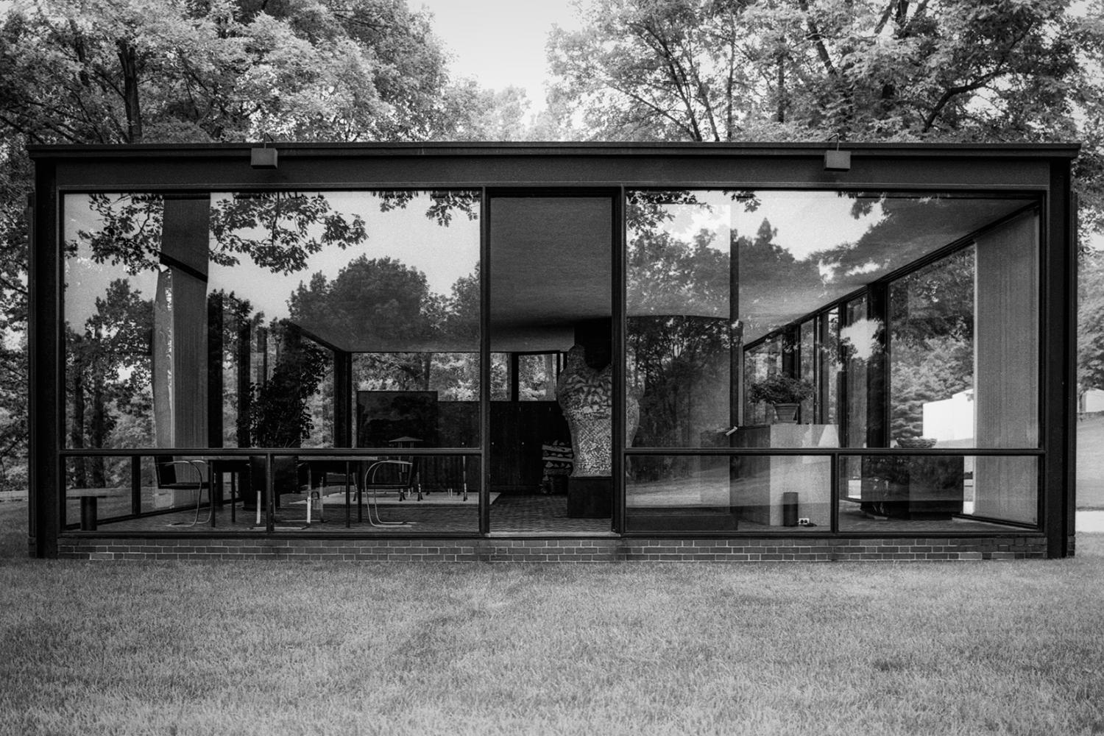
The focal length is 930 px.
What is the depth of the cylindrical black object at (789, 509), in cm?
689.8
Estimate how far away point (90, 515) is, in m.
6.889
